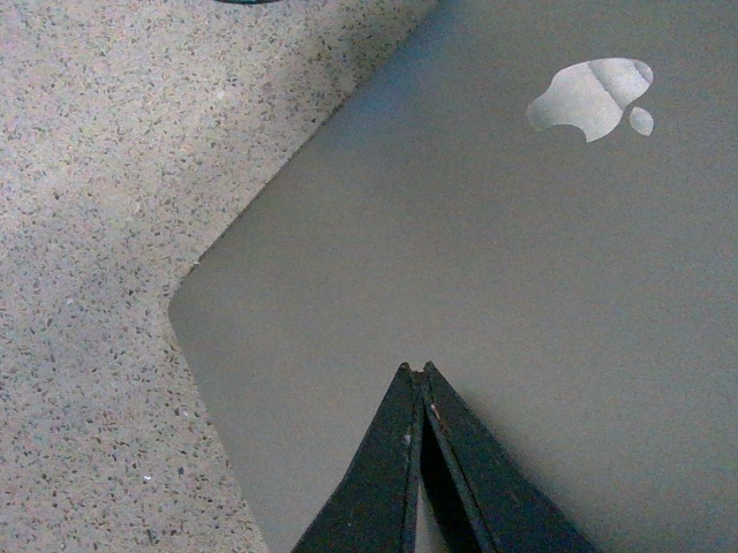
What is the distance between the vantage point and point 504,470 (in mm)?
70

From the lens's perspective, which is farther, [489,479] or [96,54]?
[96,54]

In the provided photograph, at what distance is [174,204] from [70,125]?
75 millimetres

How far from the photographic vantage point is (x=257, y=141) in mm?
216

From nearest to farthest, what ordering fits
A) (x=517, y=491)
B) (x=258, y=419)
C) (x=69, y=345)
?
(x=517, y=491) → (x=258, y=419) → (x=69, y=345)

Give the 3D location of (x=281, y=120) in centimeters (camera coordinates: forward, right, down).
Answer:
(21.6, -4.1, -7.7)

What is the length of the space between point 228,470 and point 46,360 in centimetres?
10.4

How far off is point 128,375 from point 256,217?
9.2 cm

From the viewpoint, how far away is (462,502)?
68 mm

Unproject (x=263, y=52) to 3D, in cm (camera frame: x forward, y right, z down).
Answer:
(22.3, -5.1, -11.3)

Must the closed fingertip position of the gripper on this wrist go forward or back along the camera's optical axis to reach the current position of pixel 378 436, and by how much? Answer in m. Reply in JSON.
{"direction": "back", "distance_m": 0.026}

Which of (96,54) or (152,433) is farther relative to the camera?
(96,54)

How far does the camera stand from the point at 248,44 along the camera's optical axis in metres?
0.23

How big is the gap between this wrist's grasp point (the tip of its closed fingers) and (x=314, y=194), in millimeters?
123

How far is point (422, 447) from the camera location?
0.08 metres

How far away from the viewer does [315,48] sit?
22.0cm

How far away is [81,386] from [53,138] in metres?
0.13

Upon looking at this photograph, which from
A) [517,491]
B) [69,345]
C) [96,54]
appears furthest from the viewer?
[96,54]

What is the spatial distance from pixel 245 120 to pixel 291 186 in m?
0.04

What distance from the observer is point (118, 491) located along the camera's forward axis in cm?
19.9

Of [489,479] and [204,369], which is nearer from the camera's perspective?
[489,479]

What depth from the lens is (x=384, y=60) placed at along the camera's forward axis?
21.4cm

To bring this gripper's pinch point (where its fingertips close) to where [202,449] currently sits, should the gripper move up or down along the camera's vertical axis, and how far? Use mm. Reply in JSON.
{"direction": "down", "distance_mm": 50}

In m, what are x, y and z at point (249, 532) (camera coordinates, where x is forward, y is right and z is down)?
(0.188, -0.049, 0.103)

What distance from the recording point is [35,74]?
24.0 centimetres

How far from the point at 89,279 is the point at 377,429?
0.20 m

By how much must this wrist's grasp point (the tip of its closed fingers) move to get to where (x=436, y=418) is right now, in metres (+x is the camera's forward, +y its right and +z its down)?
(-0.021, 0.003, 0.002)
